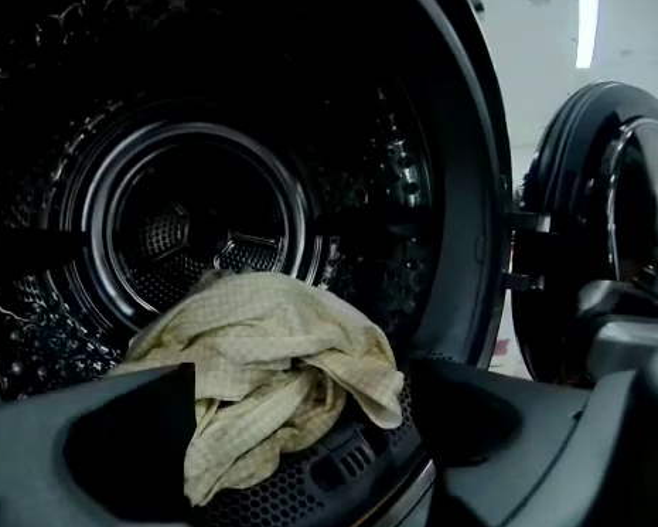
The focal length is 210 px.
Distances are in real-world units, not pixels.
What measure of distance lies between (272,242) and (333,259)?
0.537ft

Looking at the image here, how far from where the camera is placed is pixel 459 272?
24.0 cm

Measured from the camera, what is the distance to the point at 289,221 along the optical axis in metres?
0.540

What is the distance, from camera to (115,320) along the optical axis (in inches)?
11.35

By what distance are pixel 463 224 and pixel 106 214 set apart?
576 mm

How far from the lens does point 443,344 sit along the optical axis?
23.3cm

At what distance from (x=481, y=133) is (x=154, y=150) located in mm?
512

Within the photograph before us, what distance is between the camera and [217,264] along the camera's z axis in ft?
1.451

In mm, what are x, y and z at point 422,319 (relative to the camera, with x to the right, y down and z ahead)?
(123, 73, 271)

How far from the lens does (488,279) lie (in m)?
0.213

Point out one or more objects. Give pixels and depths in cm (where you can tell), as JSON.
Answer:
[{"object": "steel drum", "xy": [197, 207], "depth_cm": 39.6}, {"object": "pale yellow checked cloth", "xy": [266, 361]}]

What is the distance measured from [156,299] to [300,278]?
352 mm

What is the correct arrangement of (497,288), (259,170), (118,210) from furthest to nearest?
(259,170), (118,210), (497,288)

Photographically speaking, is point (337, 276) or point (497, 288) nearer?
point (497, 288)

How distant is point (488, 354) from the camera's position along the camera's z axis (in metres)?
0.218

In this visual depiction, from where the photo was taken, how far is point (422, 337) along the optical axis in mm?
258

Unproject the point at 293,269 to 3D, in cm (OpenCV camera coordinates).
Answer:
(-9.2, 1.7, 55.2)

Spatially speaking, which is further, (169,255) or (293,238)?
(293,238)
